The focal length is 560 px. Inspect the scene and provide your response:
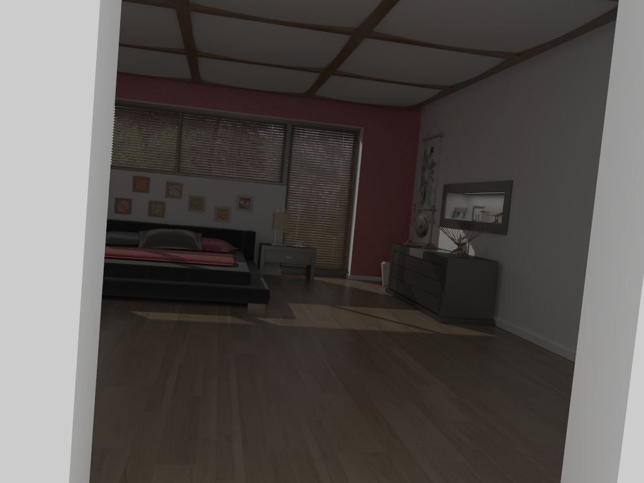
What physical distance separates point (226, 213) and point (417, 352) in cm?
402

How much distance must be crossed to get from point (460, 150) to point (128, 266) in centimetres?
382

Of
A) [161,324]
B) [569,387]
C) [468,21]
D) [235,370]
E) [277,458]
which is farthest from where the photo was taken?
[161,324]

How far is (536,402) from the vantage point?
3069mm

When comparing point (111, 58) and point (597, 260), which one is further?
point (597, 260)

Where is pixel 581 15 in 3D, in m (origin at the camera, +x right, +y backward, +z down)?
(1.70, -3.65, -1.48)

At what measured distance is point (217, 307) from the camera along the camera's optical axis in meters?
4.93

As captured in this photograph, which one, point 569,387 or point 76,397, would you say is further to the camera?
point 569,387

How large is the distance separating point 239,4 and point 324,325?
2.53m

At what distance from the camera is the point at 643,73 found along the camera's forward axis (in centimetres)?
132

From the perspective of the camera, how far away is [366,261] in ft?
25.6

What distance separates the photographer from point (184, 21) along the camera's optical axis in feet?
14.8

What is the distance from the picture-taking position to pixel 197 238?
6591mm

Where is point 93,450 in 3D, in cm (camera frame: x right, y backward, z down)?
(-84, -205, 77)

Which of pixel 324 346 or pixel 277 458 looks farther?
pixel 324 346

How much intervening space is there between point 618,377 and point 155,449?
5.28 feet

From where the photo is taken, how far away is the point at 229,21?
14.6 ft

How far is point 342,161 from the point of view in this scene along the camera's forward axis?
310 inches

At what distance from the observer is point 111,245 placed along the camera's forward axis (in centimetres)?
628

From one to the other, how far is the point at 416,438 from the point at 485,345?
2.14 m

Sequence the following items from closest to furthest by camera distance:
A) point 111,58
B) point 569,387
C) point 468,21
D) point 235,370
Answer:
point 111,58 → point 235,370 → point 569,387 → point 468,21

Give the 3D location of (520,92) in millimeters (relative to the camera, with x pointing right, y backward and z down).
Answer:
(1842, -5178, -1387)

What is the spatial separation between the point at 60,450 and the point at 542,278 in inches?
166
